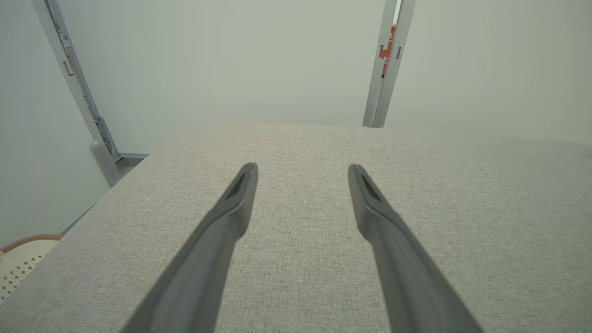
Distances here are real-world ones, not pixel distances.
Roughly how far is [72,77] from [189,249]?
77.7cm

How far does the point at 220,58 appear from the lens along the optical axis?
700mm

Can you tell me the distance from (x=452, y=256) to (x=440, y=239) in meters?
0.019

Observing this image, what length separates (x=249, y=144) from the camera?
0.397 meters

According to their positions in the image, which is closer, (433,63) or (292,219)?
(292,219)

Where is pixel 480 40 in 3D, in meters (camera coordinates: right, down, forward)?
(0.541, -0.349, 0.635)

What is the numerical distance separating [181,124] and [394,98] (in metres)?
0.757

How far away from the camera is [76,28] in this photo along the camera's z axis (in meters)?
0.663

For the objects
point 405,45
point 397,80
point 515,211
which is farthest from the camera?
point 397,80

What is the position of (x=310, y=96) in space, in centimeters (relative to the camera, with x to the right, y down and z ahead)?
(5.0, -20.9, 75.2)

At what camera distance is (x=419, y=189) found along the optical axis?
29.8 centimetres

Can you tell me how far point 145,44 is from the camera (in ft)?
2.246

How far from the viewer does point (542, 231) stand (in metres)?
0.242

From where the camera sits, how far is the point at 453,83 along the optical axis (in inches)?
27.76

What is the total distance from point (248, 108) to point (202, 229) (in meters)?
0.750

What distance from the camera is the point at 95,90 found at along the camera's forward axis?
769 mm

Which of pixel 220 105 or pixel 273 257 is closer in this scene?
pixel 273 257

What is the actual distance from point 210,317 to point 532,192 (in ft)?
1.397

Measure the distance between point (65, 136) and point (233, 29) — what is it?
532 millimetres

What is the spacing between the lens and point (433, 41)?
2.120ft

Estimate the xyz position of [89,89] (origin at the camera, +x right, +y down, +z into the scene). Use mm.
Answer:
(-733, -247, 767)

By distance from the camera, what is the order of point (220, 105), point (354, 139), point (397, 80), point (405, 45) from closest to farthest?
1. point (354, 139)
2. point (405, 45)
3. point (397, 80)
4. point (220, 105)

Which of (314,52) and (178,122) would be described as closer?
(314,52)
